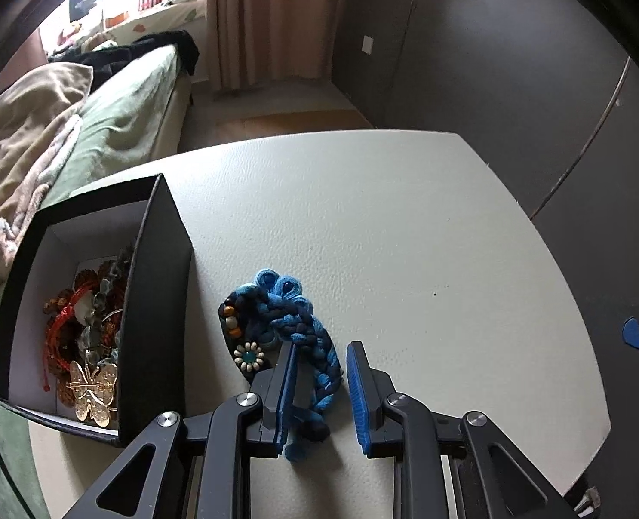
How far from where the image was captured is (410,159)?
0.718 ft

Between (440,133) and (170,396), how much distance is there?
33.1 centimetres

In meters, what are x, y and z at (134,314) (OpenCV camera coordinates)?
(-0.064, 0.018, 0.074)

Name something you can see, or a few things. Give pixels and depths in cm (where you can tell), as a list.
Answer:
- beaded flower charm [249, 355]: 11.0 cm
- blue braided bracelet [294, 321]
- black box [157, 308]: 9.4 cm
- bed [116, 107]

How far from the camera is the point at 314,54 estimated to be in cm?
115.4

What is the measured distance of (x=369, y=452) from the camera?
0.200ft

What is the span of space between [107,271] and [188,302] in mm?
52

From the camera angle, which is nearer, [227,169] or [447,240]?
[447,240]

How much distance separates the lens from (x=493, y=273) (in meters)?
0.159

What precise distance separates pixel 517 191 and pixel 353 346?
63.1 cm

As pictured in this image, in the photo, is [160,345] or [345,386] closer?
[160,345]

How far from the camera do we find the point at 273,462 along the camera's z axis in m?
0.093

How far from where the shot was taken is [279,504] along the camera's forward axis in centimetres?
8.0

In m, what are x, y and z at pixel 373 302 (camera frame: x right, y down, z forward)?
(0.029, 0.024, 0.142)

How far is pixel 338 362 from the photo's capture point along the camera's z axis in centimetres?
11.5

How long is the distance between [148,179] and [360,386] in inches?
5.01

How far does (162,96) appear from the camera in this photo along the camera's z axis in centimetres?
56.7

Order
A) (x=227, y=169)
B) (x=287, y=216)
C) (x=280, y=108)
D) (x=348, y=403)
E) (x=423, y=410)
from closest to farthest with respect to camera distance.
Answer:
(x=423, y=410) < (x=348, y=403) < (x=287, y=216) < (x=227, y=169) < (x=280, y=108)
